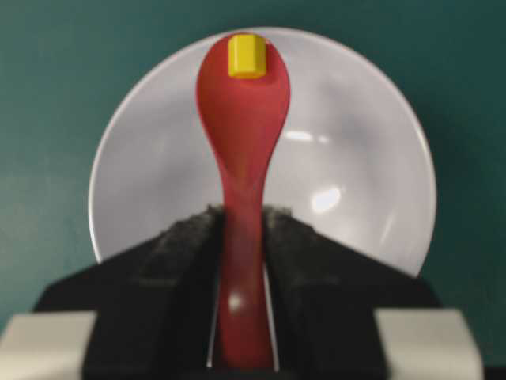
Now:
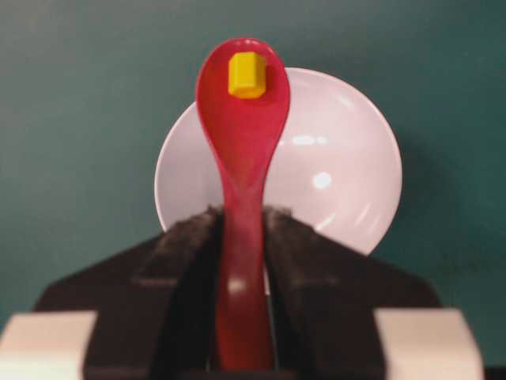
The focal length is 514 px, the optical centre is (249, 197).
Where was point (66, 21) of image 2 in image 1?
out of view
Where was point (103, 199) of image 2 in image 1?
[35, 202]
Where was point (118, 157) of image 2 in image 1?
[52, 143]
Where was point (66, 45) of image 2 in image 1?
out of view
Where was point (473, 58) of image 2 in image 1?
out of view
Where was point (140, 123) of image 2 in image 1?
[78, 95]
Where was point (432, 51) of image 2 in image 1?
out of view
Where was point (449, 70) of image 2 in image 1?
[487, 17]
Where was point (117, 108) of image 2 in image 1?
[47, 73]
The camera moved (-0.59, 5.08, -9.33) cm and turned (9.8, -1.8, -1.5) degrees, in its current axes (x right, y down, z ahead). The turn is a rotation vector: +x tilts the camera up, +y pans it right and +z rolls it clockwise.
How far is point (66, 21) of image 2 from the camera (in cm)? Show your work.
Match in image 1: out of view, so can't triangulate
Depth ≈ 48.5 cm
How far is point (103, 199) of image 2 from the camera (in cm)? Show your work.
Match in image 1: (35, 202)
Lens distortion: small
Corrected for the turn = (35, 202) rotated by (-9.8, 1.8, 1.5) degrees = (49, 285)
Disparity in y = 285 - 199 = 86 px
Pixels from centre = 285 - 197 = 88 px
Depth = (focal length × move down - pixels from centre × move ahead) / disparity = (514 × 5.08 - 88 × (-9.33)) / 86 = (2611.12 - (-821.04)) / 86 = 3432.16 / 86 = 39.9 cm
